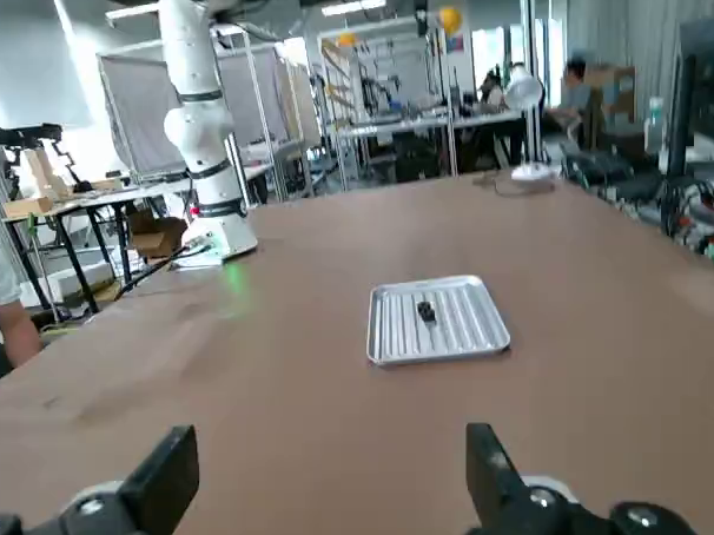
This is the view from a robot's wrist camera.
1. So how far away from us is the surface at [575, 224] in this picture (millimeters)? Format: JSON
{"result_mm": 1047}
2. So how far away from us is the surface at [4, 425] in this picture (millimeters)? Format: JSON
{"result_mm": 634}
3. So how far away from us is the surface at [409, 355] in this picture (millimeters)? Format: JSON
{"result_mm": 629}
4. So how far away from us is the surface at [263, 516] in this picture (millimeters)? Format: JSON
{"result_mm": 424}
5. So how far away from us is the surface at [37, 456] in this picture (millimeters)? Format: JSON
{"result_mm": 558}
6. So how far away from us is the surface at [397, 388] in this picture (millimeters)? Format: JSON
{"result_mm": 576}
